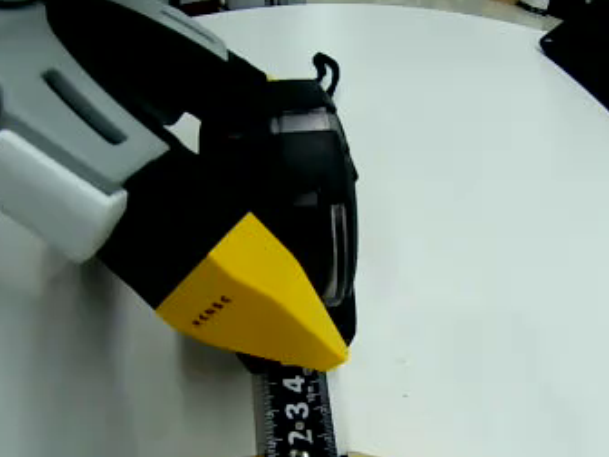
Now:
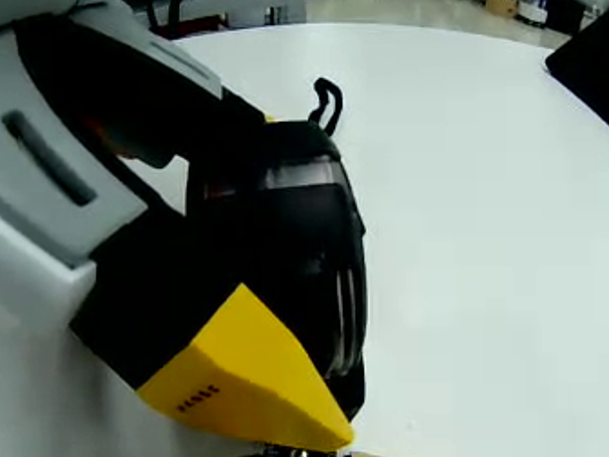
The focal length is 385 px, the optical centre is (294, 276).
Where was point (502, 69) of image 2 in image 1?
[498, 50]
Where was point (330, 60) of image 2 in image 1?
[329, 38]
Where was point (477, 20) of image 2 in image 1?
[478, 5]
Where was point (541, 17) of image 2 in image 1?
[542, 4]
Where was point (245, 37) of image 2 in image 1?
[246, 15]
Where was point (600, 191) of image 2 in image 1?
[590, 163]
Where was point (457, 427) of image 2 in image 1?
[449, 368]
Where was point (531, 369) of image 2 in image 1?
[521, 318]
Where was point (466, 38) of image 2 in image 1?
[463, 20]
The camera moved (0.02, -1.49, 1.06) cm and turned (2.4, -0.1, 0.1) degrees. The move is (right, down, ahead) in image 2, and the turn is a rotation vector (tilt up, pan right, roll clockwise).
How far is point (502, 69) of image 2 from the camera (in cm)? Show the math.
Same point in image 1: (498, 50)
Lens distortion: too large to triangulate
Depth by eye ≈ 33.9 cm
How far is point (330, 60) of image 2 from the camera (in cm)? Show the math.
Same point in image 1: (329, 38)
Lens distortion: too large to triangulate
Depth by eye ≈ 32.7 cm
